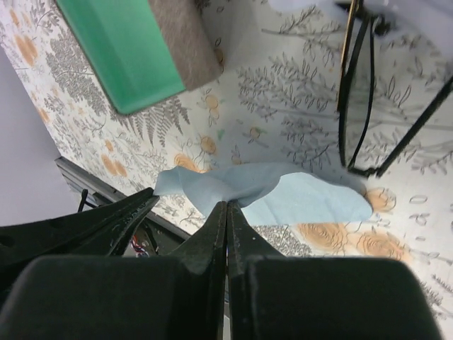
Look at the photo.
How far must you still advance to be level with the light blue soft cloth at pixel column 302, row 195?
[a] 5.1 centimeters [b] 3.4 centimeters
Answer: b
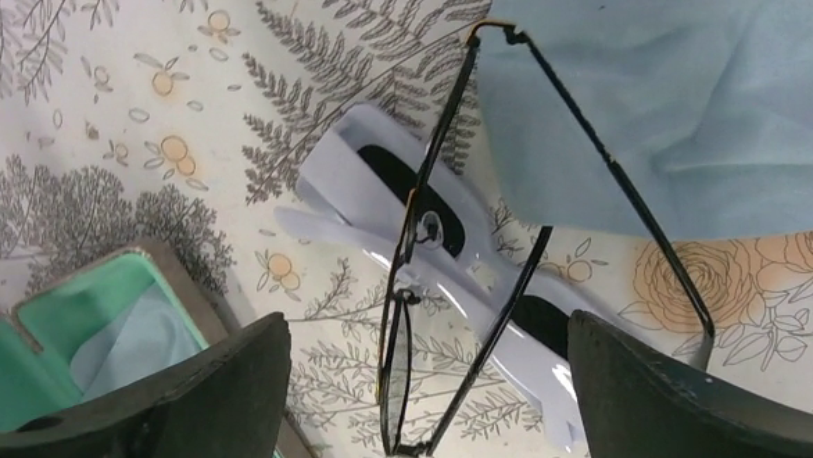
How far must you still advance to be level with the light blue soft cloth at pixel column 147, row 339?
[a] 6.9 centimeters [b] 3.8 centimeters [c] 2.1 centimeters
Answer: b
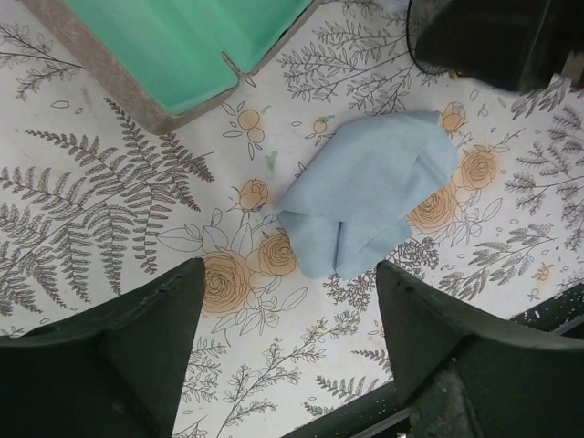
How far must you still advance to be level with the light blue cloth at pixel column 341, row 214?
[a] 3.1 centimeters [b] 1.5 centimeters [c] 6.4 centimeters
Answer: c
